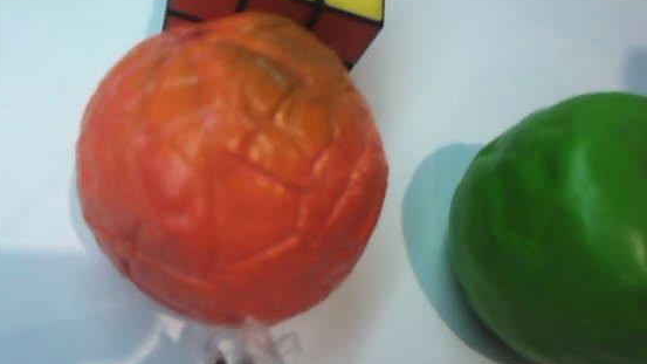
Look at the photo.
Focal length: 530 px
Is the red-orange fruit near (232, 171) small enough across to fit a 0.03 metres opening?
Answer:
no
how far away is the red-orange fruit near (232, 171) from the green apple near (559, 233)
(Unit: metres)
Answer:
0.086
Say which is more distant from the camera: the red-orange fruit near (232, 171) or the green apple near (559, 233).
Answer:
green apple
